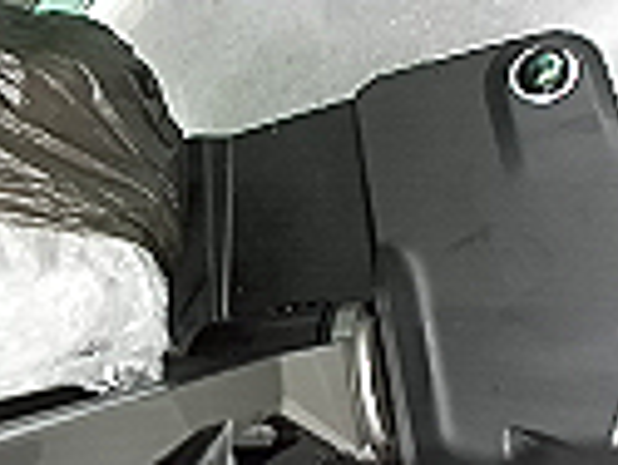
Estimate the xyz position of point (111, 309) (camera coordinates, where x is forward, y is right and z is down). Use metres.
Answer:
(0.311, -0.137, 0.053)

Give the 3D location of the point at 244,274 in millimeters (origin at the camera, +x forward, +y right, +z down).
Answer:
(586, -84, 55)

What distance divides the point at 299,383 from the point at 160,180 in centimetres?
19.5

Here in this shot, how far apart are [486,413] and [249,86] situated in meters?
0.68

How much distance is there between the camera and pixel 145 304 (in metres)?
0.32

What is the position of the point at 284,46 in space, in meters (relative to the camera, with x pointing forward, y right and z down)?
(0.827, -0.046, -0.344)

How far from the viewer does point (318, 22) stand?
2.651 ft

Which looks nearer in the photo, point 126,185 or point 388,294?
point 126,185

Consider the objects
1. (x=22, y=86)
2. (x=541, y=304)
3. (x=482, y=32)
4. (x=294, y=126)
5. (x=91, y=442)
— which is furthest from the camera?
(x=482, y=32)

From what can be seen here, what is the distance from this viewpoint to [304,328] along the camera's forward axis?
38.0 centimetres

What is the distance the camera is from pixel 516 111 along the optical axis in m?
0.42

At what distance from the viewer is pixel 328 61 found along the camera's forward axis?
31.17 inches

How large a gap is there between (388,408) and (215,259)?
297mm

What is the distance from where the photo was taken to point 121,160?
13.17 inches

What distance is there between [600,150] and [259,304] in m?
0.40

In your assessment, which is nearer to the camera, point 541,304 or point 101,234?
point 101,234

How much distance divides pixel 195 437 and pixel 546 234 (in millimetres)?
393

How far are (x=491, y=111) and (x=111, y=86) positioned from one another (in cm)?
34.2

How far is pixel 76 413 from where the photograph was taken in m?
0.17

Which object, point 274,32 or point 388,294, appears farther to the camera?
point 274,32

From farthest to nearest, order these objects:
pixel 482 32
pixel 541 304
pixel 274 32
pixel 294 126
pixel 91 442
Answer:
pixel 274 32
pixel 482 32
pixel 294 126
pixel 541 304
pixel 91 442

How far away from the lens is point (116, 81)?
0.35m

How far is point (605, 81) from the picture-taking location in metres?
0.38
